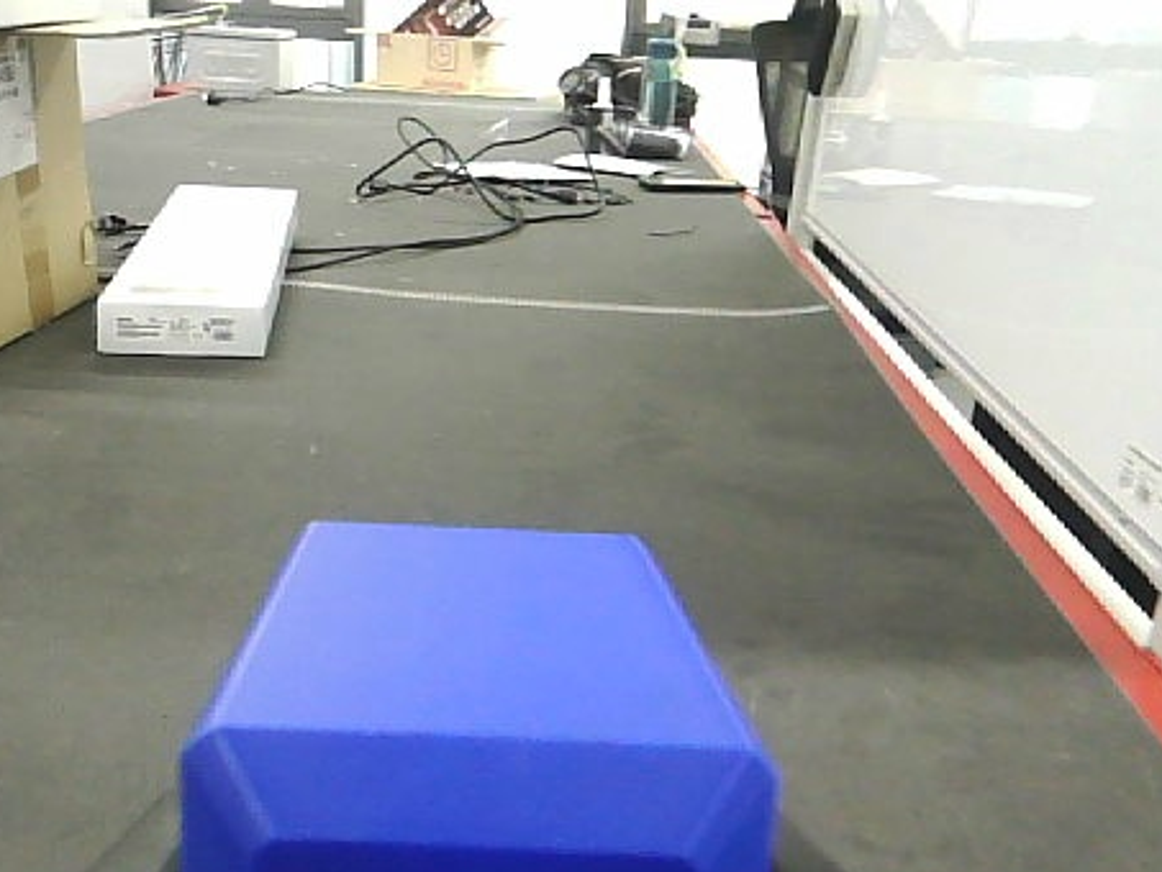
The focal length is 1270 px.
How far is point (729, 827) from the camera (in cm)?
9.4
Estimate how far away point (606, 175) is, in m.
2.120
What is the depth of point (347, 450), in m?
0.899
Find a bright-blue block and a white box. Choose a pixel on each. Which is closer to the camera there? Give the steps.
Bright-blue block: pixel (470, 755), depth ≈ 9.4 cm
White box: pixel (198, 288), depth ≈ 111.1 cm
Comparison: 9.4 < 111.1
Closer to the camera: bright-blue block
